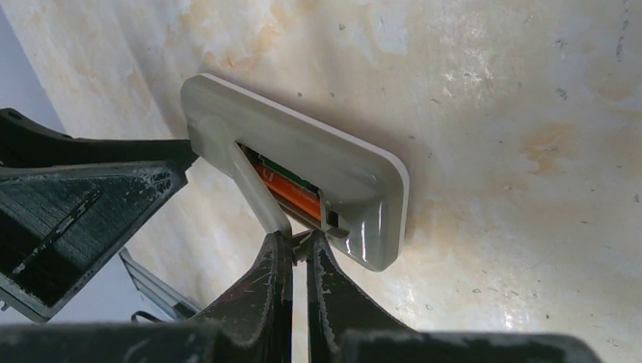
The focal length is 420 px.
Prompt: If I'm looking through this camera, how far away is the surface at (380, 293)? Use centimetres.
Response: 19.4 centimetres

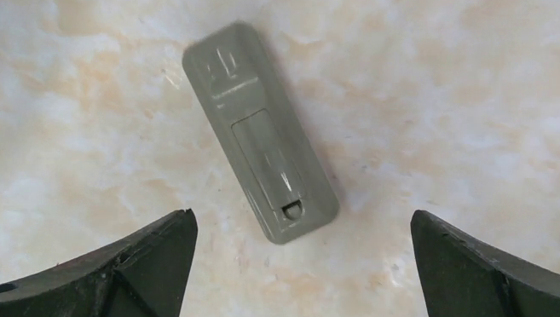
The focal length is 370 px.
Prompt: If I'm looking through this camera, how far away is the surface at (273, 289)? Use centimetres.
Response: 24.2 centimetres

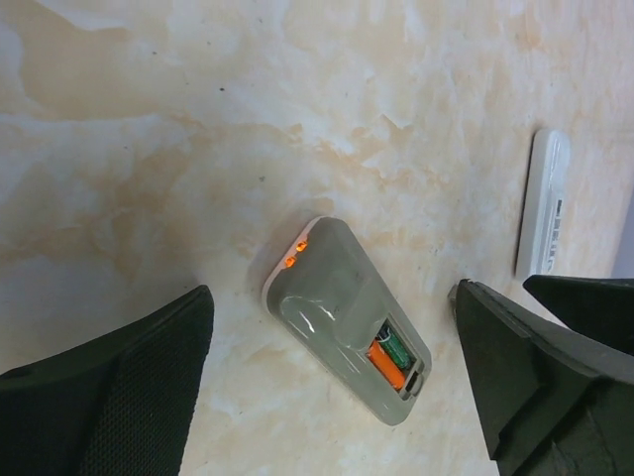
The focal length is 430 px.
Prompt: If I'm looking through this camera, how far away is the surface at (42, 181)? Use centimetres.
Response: 11.8 centimetres

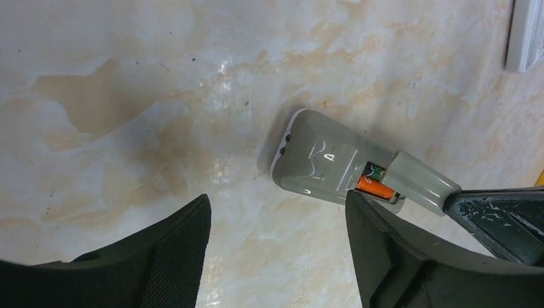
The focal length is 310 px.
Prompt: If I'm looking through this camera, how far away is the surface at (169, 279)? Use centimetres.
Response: 8.8 centimetres

